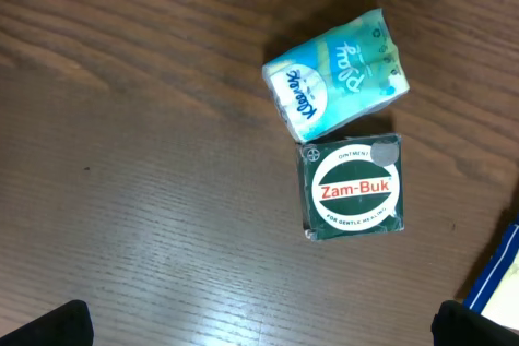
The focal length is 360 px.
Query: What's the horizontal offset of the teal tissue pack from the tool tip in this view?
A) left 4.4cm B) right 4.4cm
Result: B)
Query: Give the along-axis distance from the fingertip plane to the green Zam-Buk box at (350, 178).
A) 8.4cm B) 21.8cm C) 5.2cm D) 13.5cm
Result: D)
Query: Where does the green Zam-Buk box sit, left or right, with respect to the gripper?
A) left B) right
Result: B)
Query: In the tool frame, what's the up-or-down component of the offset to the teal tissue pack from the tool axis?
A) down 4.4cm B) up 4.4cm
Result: B)
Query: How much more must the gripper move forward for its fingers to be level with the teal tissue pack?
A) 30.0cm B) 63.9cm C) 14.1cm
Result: C)
